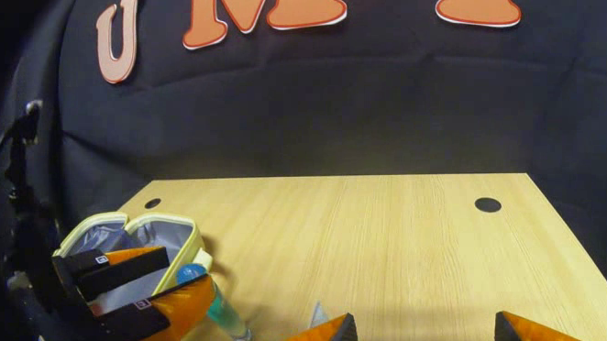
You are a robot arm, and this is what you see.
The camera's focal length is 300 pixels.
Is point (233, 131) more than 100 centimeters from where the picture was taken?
no
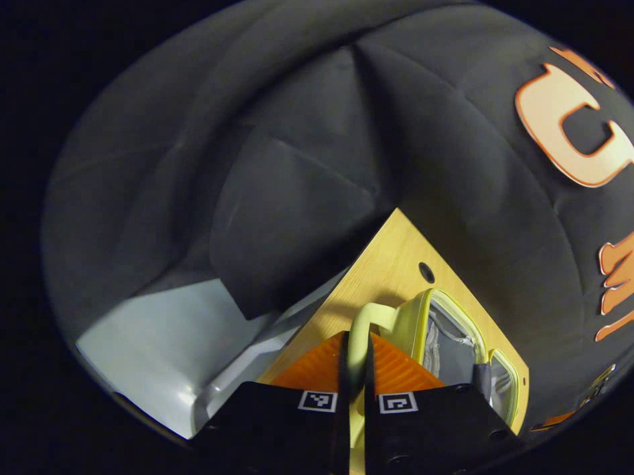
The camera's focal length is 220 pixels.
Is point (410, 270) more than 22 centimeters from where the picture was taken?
yes
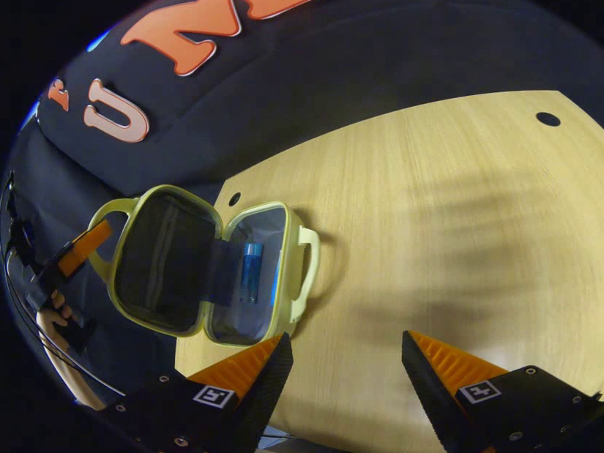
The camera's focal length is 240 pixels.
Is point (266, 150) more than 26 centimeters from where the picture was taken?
yes
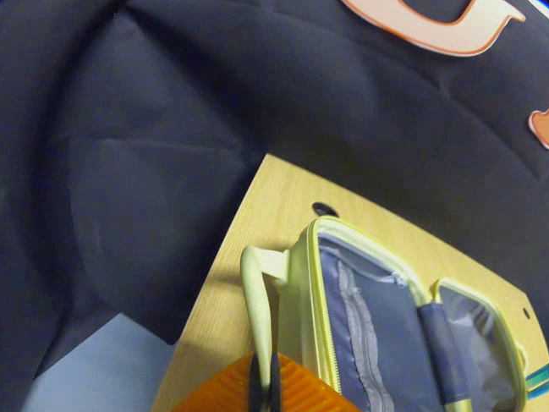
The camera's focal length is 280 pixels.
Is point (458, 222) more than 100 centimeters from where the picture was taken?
no
